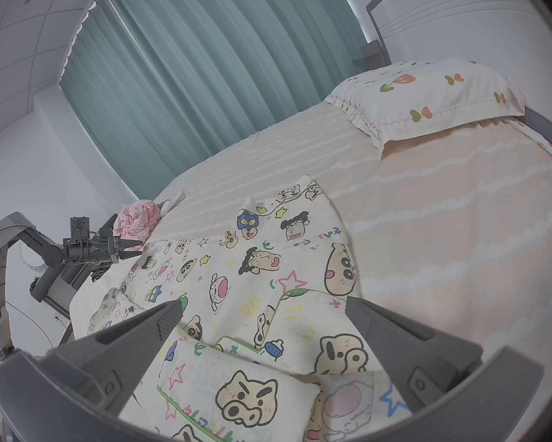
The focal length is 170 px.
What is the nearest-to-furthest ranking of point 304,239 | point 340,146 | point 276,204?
point 304,239 < point 276,204 < point 340,146

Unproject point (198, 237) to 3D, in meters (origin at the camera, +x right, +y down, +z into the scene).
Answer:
(-0.174, 0.039, 0.367)

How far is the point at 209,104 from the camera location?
125.3 cm

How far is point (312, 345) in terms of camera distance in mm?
117

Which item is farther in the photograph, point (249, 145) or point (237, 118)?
point (237, 118)

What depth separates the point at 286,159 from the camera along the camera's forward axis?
466 millimetres

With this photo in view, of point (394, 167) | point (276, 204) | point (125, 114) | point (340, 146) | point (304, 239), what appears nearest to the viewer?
point (304, 239)

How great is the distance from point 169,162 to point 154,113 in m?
0.57

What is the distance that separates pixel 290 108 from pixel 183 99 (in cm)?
97.5

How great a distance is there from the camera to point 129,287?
334 millimetres

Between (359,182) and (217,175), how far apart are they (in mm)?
609

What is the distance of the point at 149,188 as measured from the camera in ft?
6.50

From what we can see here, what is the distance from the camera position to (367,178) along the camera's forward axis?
24.9 cm

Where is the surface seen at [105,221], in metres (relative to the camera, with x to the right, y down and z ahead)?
(-2.410, 0.023, 1.797)

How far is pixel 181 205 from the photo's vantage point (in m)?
0.65

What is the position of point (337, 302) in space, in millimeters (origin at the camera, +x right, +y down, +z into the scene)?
(50, 65, 130)

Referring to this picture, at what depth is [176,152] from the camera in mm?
1603

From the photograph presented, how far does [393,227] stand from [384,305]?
8.8 centimetres

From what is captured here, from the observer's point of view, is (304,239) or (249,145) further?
(249,145)

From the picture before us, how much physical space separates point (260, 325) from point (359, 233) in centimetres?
14.5

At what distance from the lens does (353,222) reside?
0.676 feet

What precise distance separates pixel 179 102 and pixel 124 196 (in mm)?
1702

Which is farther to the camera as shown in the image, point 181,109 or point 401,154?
point 181,109
